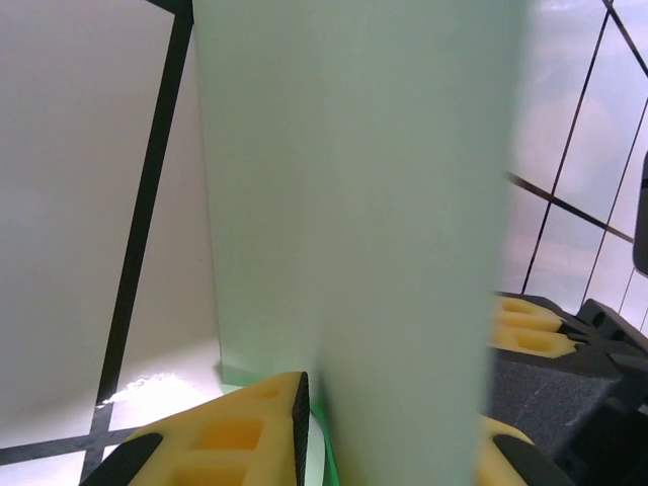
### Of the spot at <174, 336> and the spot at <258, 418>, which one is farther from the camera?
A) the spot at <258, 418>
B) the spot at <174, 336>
B)

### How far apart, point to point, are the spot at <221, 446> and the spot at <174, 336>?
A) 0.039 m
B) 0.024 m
A)

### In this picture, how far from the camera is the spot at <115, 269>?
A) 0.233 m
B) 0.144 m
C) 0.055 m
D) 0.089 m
D)

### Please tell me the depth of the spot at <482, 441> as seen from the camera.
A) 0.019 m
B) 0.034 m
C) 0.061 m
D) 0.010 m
C)

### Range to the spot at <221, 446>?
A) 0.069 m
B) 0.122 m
A)

